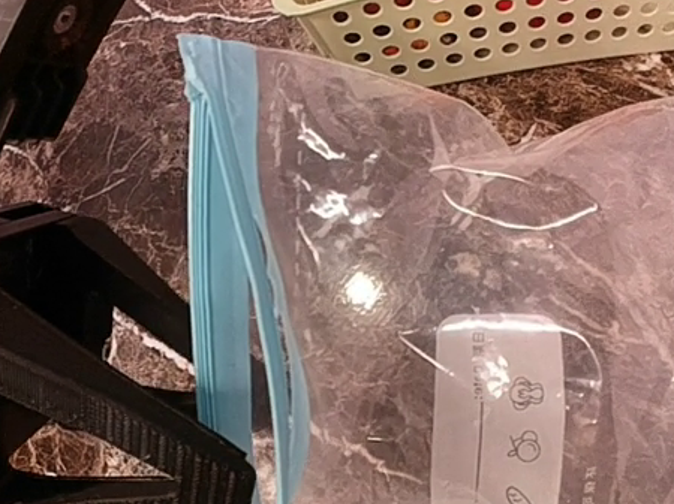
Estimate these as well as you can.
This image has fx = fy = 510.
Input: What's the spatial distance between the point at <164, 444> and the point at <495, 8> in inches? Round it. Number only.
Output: 9
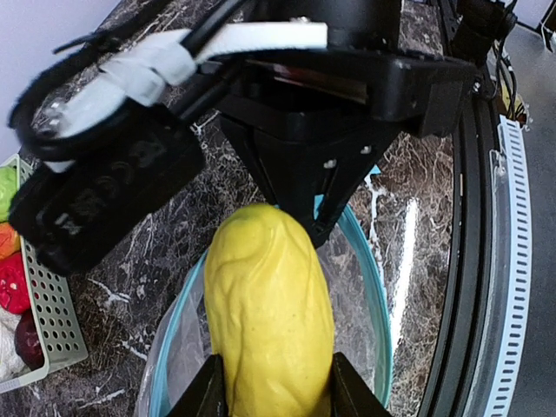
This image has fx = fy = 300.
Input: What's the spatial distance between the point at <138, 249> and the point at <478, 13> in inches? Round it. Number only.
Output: 21
